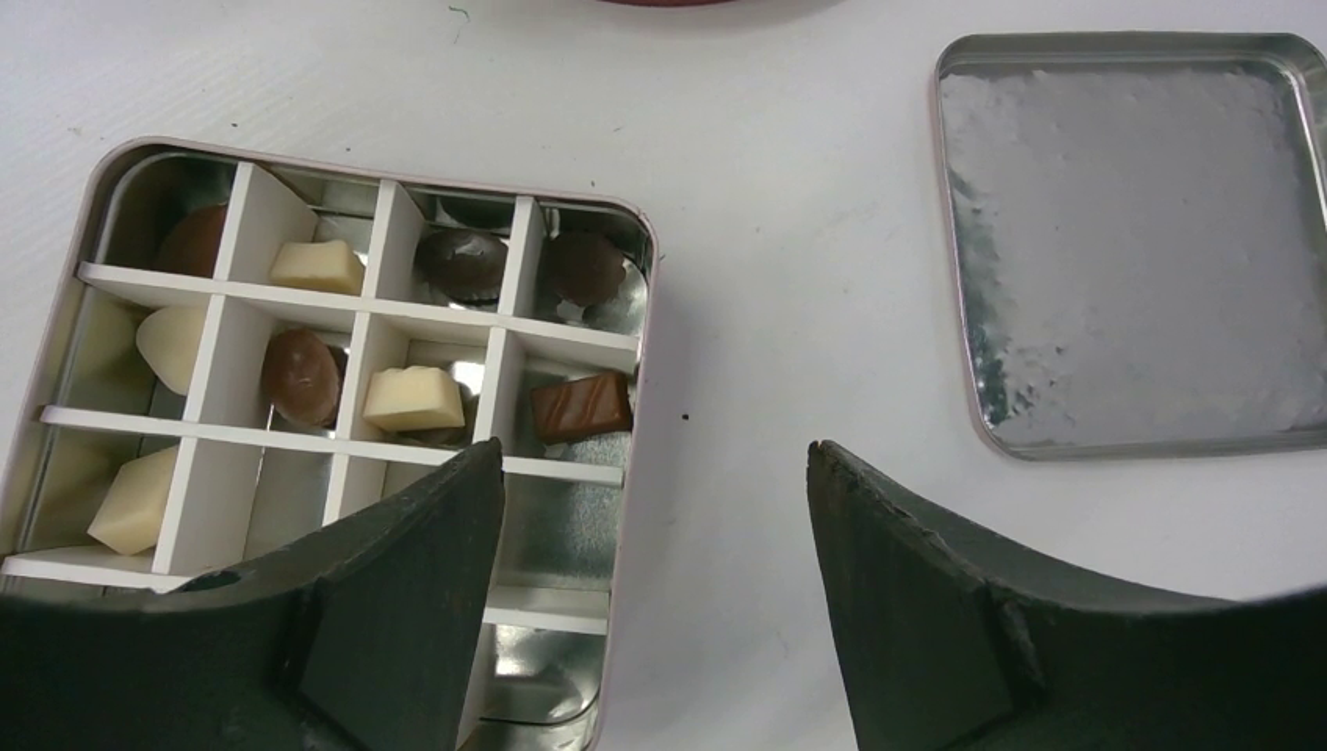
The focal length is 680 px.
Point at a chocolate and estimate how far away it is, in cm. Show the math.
Pixel: (581, 404)
Edges: (533, 419), (628, 398)
Span in pixels = √((628 - 533)² + (419 - 398)²) = 97 px
True span ≈ 3.5 cm
Distance from the camera = focal length × true span / span in pixels = 680 × 3.5 / 97 = 24.5 cm
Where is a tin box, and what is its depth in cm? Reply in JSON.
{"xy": [360, 310], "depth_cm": 21.5}
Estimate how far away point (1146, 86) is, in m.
0.306
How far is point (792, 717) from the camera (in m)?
0.253
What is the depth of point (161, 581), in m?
0.199
